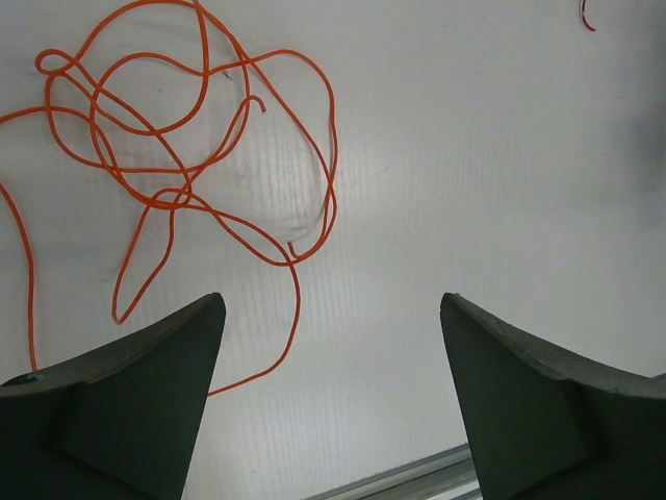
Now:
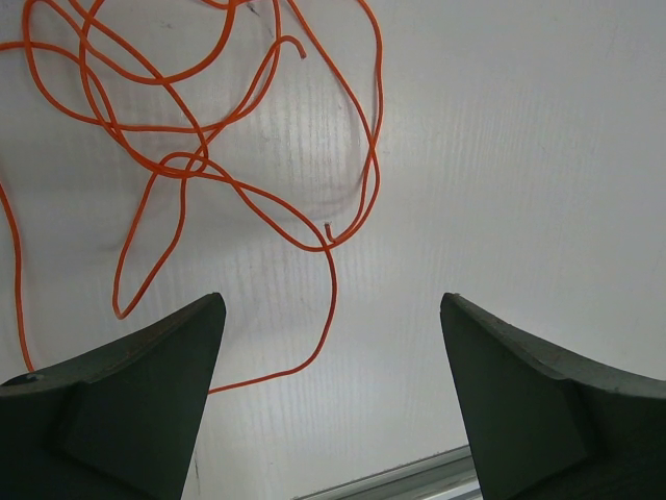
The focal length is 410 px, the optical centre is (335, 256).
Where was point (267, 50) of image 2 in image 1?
[239, 106]
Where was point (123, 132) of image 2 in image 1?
[122, 174]
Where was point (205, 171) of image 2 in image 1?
[189, 203]
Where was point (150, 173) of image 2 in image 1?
[144, 206]
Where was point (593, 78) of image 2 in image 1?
[518, 119]
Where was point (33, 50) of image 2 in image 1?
[53, 112]
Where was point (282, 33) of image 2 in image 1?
[250, 93]
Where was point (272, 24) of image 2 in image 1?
[242, 86]
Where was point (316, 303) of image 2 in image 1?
[289, 317]
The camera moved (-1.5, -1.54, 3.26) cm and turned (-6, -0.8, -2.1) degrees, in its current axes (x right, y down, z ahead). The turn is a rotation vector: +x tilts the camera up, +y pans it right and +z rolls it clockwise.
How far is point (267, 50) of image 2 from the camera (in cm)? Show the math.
Same point in image 1: (239, 106)
Lens distortion: small
Without the rotation = (239, 106) rotated by (6, 0.8, 2.1) degrees = (247, 52)
Parallax in x = 247 − 267 = -20 px
Pixels from centre = 247 − 335 = -88 px
Depth = (focal length × move right − pixels from centre × move ahead) / parallax = (410 × (-1.5) − (-88) × 3.26) / (-20) = (-615 − (-286.88)) / (-20) = -328.12 / (-20) = 16.4 cm
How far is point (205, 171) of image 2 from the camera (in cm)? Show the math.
Same point in image 1: (189, 203)
Lens distortion: small
Without the rotation = (189, 203) rotated by (6, 0.8, 2.1) degrees = (195, 154)
Parallax in y = 154 − 171 = -17 px
Pixels from centre = 154 − 256 = -102 px
Depth = (focal length × move down − pixels from centre × move ahead) / parallax = (410 × (-1.54) − (-102) × 3.26) / (-17) = (-631.4 − (-332.52)) / (-17) = -298.88 / (-17) = 17.6 cm
